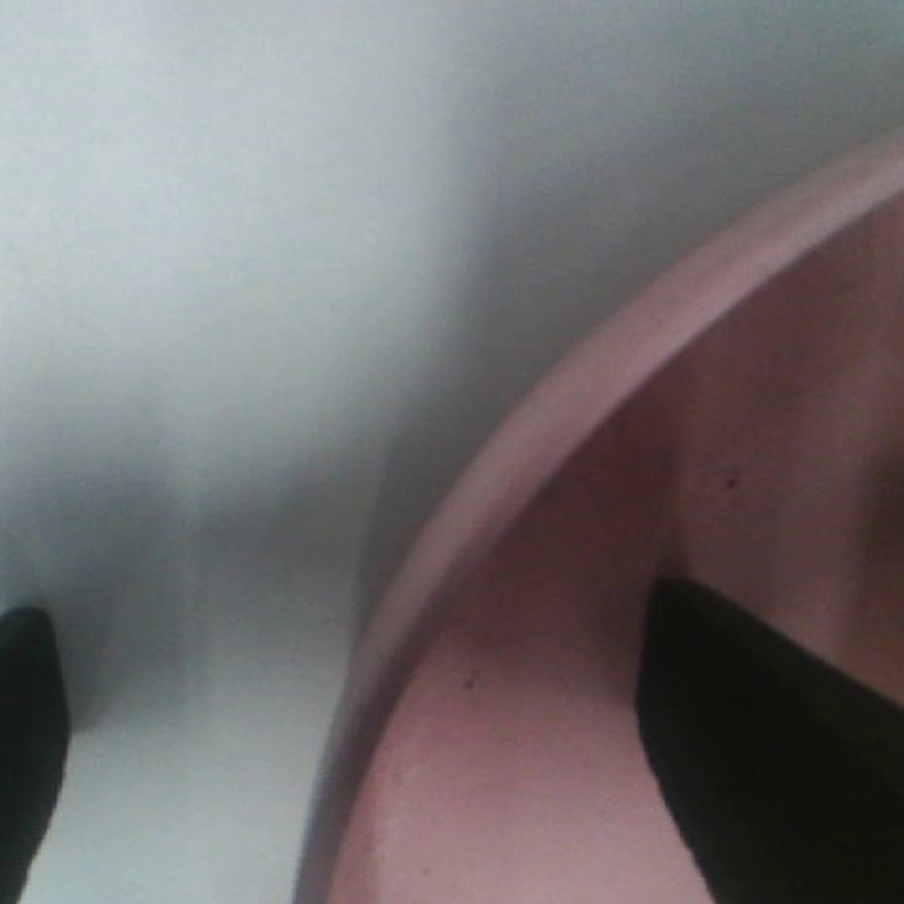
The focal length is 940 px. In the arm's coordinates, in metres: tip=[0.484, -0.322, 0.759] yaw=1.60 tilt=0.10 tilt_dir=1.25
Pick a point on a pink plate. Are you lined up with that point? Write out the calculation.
Pink plate: pixel (560, 417)
Going straight down, the gripper lands at: (335, 661)
Error right in the picture ≈ 0.026 m
Error up in the picture ≈ 0.034 m
Picture right, in the arm's axes = (cos(yaw), sin(yaw)) = (cos(1.60), sin(1.60)) = (-0.029, 1.000)
Picture up, in the arm's axes = (-sin(yaw), cos(yaw)) = (-1.000, -0.029)
Move = error right × picture right + error up × picture up = 0.026 × (-0.029, 1.000) + 0.034 × (-1.000, -0.029) = (-0.035, 0.025) m
Target = tip + move = (0.484, -0.322) + (-0.035, 0.025) = (0.449, -0.297) m
Length of the move = √((-0.035)² + 0.025²) = 0.043 m
Lined up (within 0.02 m)? 0.043 ≥ 0.02, so no
